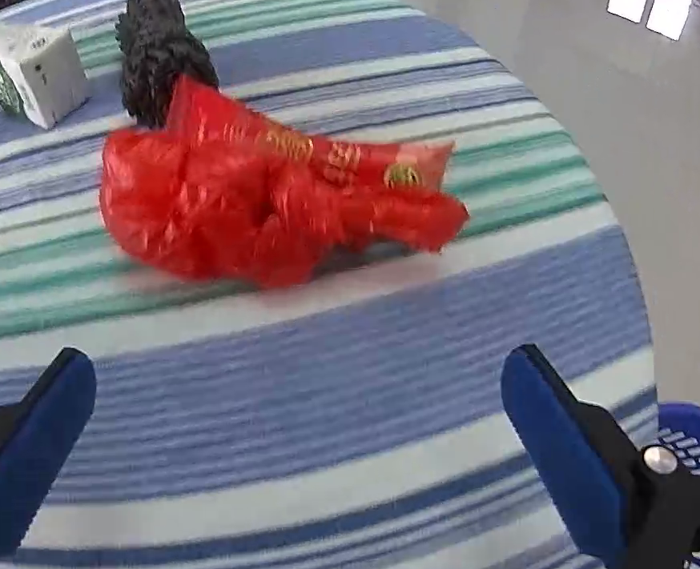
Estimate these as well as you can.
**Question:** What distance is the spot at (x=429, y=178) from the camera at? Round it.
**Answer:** 7 inches.

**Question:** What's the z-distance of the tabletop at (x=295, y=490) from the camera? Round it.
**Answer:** 5 inches.

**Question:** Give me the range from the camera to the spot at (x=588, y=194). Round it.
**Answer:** 8 inches.

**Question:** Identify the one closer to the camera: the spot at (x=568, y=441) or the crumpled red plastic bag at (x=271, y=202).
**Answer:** The spot at (x=568, y=441).

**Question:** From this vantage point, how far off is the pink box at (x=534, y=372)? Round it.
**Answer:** Not found.

